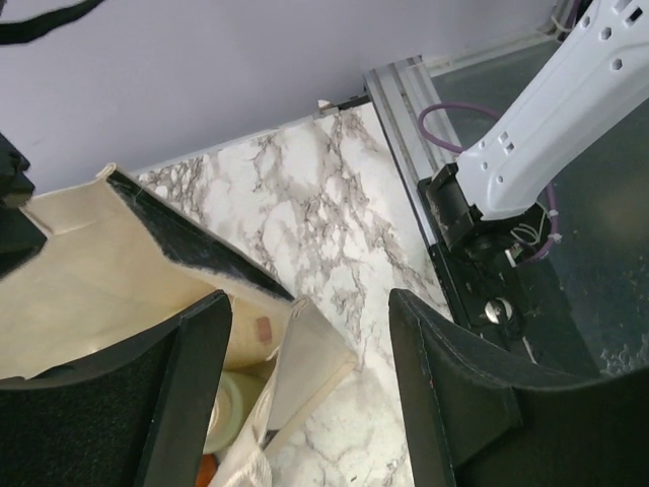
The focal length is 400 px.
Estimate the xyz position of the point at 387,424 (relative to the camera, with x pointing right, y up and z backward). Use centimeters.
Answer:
(6.6, -19.4, -43.7)

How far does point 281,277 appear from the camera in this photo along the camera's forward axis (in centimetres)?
51.7

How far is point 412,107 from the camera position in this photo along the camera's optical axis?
57.7 cm

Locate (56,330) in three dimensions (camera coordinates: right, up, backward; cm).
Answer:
(-24.8, -7.4, -35.9)

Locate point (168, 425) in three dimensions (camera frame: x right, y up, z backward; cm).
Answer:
(-3.7, -4.1, -9.1)

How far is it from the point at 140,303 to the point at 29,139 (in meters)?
0.361

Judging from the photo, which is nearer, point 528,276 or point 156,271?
point 156,271

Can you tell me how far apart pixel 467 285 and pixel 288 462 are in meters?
0.285

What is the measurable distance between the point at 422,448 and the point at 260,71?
21.78 inches

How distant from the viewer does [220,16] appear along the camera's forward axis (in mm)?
466

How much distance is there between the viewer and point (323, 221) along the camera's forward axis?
0.535 metres

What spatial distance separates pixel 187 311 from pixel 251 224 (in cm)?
44.1

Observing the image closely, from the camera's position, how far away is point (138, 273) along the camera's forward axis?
33.4 centimetres

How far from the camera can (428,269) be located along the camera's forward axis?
492 millimetres

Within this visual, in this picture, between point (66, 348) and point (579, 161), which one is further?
point (579, 161)

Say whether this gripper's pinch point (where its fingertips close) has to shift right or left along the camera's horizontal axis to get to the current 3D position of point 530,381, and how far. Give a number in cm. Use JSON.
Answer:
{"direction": "right", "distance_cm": 4.0}

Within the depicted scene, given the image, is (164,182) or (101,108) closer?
(101,108)

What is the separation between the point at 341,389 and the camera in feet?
1.501

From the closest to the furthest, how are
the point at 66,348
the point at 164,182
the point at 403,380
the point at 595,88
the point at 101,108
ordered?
the point at 403,380, the point at 595,88, the point at 66,348, the point at 101,108, the point at 164,182

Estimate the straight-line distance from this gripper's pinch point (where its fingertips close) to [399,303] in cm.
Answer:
3.5

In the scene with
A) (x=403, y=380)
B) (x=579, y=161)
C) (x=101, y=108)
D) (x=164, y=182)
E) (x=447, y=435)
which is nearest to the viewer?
(x=447, y=435)

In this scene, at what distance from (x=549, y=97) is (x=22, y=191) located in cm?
29.0

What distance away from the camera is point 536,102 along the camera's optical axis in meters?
0.268

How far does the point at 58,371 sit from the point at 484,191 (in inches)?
12.54

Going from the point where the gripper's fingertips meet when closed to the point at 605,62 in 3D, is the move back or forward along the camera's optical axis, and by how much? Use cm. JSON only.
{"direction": "forward", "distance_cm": 7.1}

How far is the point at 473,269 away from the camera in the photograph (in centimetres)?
47.0

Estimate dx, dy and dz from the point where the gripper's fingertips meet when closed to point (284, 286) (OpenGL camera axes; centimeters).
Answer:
(-4.9, -3.0, -36.3)
